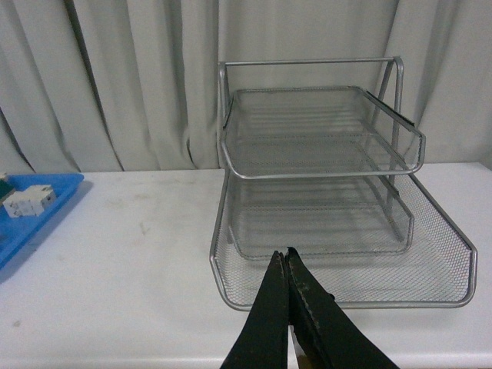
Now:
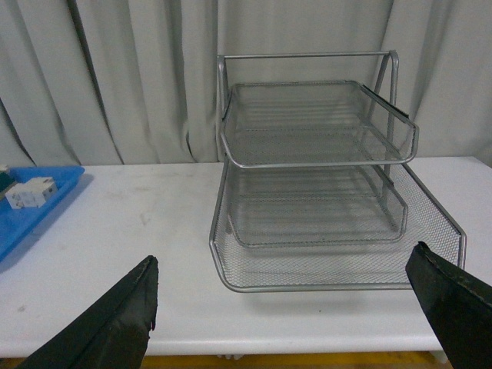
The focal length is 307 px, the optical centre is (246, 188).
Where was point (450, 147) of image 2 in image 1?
[456, 153]
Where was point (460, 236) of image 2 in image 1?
[470, 251]
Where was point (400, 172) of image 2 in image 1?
[406, 182]
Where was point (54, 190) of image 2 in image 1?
[52, 198]
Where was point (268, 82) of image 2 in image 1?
[270, 88]
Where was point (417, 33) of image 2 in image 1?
[421, 38]
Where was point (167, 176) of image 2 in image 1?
[167, 183]
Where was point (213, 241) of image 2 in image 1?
[213, 257]
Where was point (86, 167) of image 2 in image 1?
[85, 174]
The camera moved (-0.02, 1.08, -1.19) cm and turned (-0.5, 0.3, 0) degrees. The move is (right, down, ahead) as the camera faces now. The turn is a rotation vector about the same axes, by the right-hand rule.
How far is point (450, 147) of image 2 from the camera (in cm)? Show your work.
Match in image 1: (456, 153)
Lens distortion: small
Without the rotation = (456, 153) rotated by (0.5, -0.3, 0) degrees = (454, 150)
Disparity in x = 454 - 450 = 4 px, too small to triangulate
Depth ≈ 74.7 cm
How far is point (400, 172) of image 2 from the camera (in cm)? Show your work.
Match in image 1: (406, 182)
Lens distortion: small
Without the rotation = (406, 182) rotated by (0.5, -0.3, 0) degrees = (404, 179)
Disparity in y = 179 - 172 = 7 px, too small to triangulate
Depth ≈ 43.8 cm
